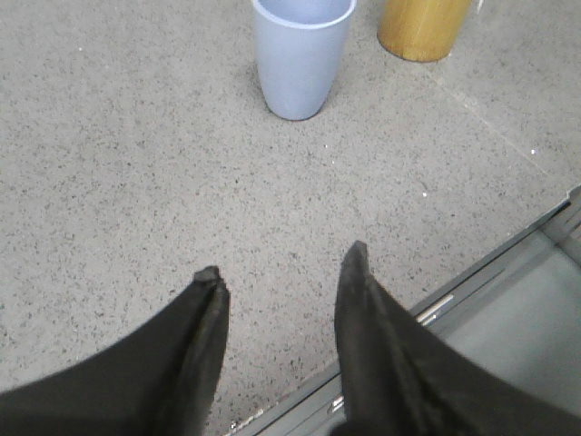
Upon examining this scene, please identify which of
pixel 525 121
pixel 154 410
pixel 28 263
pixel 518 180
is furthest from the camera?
pixel 525 121

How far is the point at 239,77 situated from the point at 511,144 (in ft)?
0.861

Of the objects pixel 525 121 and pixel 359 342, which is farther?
pixel 525 121

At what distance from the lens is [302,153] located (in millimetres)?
387

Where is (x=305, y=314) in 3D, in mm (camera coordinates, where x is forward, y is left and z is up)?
(303, -10, -79)

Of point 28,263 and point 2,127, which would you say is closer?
point 28,263

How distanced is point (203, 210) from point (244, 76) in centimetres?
16.1

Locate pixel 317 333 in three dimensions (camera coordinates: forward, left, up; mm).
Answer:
(296, -17, -90)

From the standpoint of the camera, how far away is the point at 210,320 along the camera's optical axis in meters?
0.095

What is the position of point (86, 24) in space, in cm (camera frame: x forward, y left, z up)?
(47.4, 21.6, 18.2)

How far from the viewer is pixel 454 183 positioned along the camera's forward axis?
0.376 m

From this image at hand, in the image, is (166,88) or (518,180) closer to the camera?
(518,180)

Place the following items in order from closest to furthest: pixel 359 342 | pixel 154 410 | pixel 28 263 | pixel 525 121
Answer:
pixel 154 410
pixel 359 342
pixel 28 263
pixel 525 121

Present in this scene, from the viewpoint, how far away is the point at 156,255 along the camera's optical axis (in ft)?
1.059

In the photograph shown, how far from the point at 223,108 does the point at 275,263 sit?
0.546 ft

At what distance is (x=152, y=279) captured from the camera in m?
0.312

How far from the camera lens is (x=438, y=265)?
13.02 inches

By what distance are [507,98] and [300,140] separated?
0.708ft

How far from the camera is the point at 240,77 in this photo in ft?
1.441

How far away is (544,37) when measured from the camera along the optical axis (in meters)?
0.505

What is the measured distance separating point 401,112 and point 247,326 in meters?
0.248

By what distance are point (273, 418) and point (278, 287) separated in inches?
3.23

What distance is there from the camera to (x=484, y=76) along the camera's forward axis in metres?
0.459
